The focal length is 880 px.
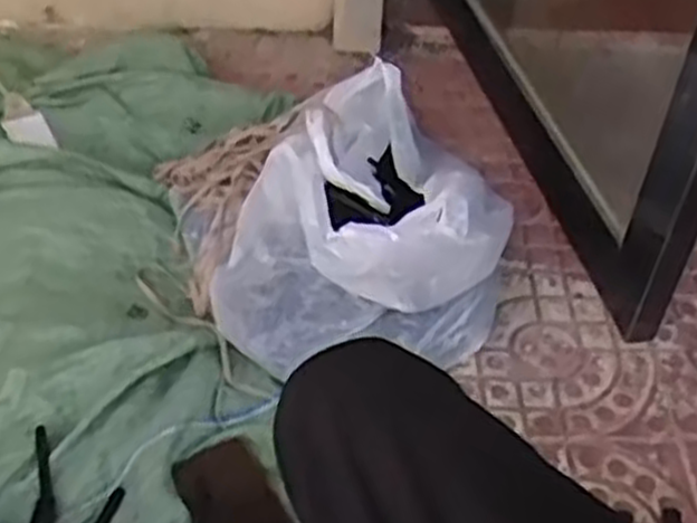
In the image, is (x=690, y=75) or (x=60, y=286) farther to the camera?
(x=60, y=286)

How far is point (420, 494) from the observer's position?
440 millimetres

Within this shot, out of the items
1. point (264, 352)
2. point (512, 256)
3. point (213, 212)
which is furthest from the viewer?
point (512, 256)

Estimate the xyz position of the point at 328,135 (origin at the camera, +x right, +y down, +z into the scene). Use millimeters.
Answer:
(-23, -145, 1015)

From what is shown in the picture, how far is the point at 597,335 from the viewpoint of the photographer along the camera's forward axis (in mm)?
1080

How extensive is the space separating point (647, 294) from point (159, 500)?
0.546m

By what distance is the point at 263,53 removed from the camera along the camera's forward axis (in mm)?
1446

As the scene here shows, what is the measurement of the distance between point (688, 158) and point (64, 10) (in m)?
1.026

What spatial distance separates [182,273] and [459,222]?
1.243 feet

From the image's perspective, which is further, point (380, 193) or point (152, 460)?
point (380, 193)

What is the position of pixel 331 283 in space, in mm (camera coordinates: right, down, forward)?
(-18, 22, 904)

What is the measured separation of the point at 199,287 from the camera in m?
1.028

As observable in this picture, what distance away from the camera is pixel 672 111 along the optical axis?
86.1cm

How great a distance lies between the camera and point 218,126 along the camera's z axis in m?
1.250

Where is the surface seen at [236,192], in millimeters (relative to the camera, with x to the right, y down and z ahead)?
(-135, -82, 1058)

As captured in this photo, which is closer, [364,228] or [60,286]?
[364,228]

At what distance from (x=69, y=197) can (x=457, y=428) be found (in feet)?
2.435

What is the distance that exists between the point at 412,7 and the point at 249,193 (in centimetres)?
62.2

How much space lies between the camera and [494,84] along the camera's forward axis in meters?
1.265

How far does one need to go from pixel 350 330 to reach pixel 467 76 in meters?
0.595

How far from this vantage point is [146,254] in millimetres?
1102

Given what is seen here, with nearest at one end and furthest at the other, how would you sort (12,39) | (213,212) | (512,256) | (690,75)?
(690,75), (213,212), (512,256), (12,39)

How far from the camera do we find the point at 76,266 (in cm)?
106.8
